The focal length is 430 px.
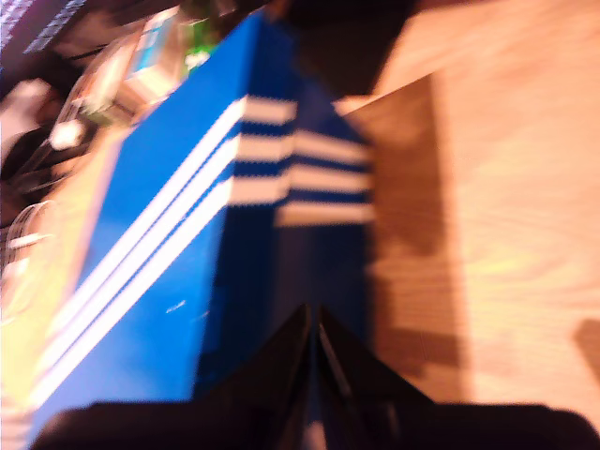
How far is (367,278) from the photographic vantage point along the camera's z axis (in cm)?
28.8

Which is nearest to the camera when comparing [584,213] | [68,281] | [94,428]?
[94,428]

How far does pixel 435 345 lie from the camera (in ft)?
0.803

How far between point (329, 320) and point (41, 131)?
101.6 cm

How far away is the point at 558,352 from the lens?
0.679 ft

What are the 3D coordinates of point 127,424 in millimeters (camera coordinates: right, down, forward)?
(-22, 25, 54)

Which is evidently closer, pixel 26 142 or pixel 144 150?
pixel 144 150

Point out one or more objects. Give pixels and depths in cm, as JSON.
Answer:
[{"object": "shoebox", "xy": [179, 234], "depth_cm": 21.7}]

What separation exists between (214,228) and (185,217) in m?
0.033

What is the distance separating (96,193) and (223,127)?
53.7 centimetres

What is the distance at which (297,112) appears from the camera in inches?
10.31

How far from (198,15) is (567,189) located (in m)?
0.555

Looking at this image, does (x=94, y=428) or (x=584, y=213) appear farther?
(x=584, y=213)

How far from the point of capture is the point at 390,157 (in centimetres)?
32.5

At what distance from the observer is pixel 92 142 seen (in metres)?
0.781

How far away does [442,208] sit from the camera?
0.915 feet

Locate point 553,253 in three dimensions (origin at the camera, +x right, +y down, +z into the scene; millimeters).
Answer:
(131, 15, 226)

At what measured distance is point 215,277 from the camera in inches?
7.16
